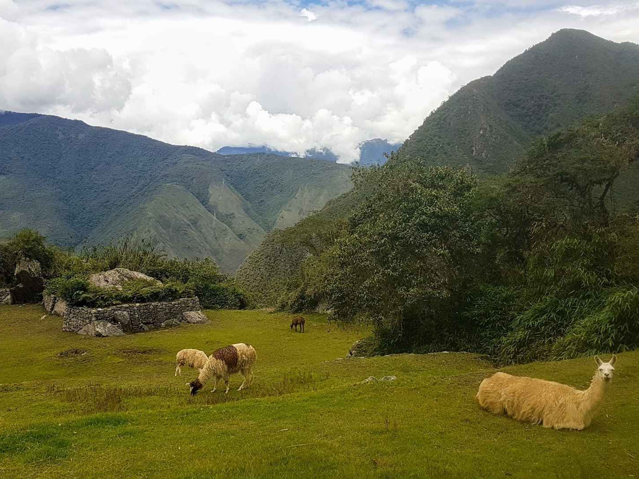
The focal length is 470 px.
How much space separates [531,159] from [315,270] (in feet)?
54.7

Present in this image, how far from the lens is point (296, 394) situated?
10186 millimetres

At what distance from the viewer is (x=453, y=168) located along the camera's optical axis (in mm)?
19695

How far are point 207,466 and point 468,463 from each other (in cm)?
343

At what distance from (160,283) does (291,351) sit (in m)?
10.5

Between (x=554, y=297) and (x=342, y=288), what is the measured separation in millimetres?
7285

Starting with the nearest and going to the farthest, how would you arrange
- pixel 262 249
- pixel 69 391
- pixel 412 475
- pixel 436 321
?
pixel 412 475 → pixel 69 391 → pixel 436 321 → pixel 262 249

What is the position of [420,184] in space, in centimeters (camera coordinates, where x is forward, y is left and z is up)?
(1875, -408, 220)

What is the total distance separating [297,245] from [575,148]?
28.5 m

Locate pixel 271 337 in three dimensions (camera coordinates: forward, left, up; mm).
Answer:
(21998, 2216, -4587)

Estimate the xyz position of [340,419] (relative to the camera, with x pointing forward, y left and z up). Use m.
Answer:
(8.10, -0.36, -3.12)

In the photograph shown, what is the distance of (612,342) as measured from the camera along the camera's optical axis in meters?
11.9

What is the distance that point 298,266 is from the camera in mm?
51446

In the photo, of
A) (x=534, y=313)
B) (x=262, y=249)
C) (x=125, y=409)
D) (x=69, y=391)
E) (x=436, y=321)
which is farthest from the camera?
(x=262, y=249)

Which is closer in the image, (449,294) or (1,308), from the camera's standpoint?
(449,294)

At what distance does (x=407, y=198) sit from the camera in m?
17.5

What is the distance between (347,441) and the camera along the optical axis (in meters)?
6.92

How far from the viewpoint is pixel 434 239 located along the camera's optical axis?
638 inches

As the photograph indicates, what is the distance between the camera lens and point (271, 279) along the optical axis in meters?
57.8

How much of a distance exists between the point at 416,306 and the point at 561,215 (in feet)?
23.3

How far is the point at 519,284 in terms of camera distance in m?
17.2

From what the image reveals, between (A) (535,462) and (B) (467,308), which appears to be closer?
(A) (535,462)
